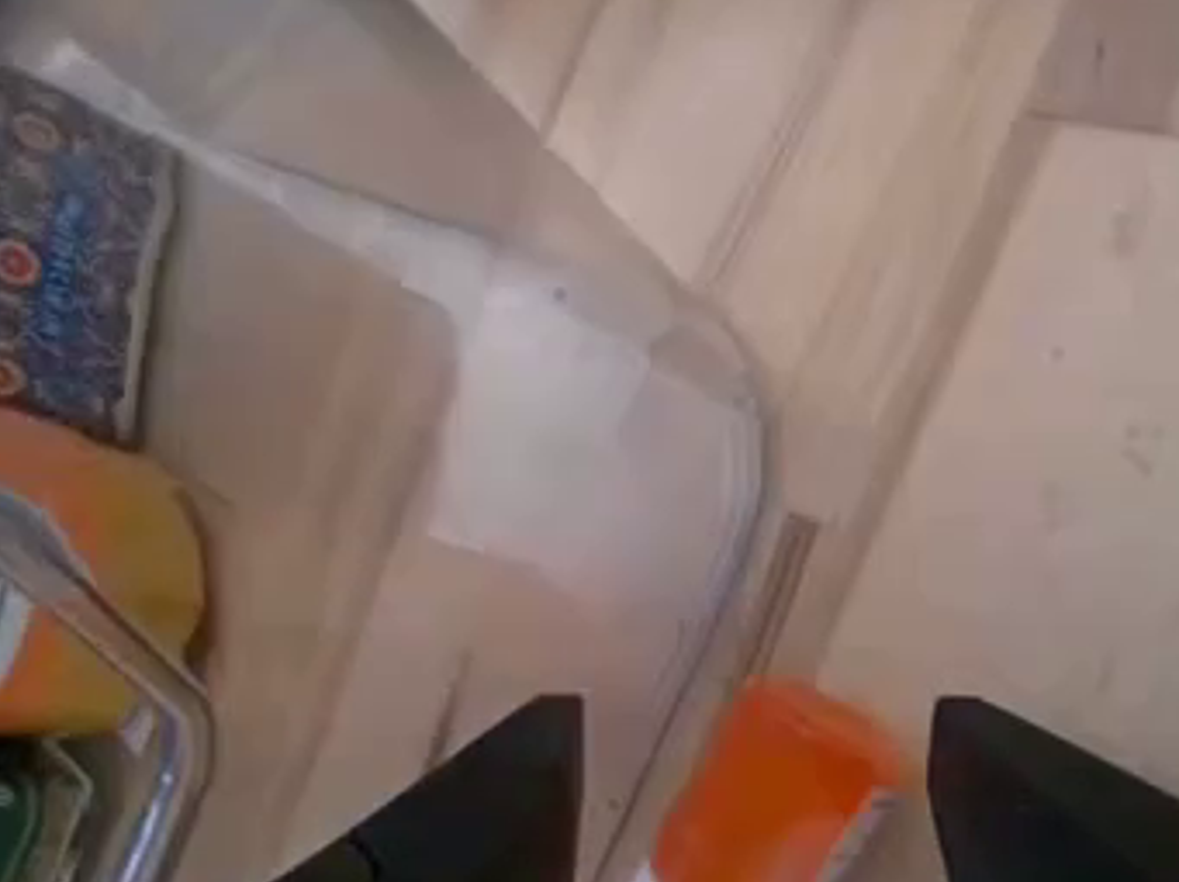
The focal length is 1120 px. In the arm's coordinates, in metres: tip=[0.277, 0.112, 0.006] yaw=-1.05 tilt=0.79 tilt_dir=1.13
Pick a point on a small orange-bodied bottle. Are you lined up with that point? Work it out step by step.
Small orange-bodied bottle: at (734, 862)
Spot straight below the gripper: (791, 760)
Gap right in the image ≈ -0.007 m
Gap up in the image ≈ -0.010 m
Image right, in the arm's axes = (cos(yaw), sin(yaw)) = (cos(-1.05), sin(-1.05)) = (0.498, -0.867)
Image up, in the arm's axes = (-sin(yaw), cos(yaw)) = (0.867, 0.498)
Move = gap right × image right + gap up × image up = -0.007 × (0.498, -0.867) + (-0.010) × (0.867, 0.498) = (-0.012, 0.001) m
Target = tip + move = (0.277, 0.112) + (-0.012, 0.001) = (0.265, 0.113) m
Distance to move = √((-0.012)² + 0.001²) = 0.012 m
Lined up (within 0.02 m)? 0.012 < 0.02, so yes
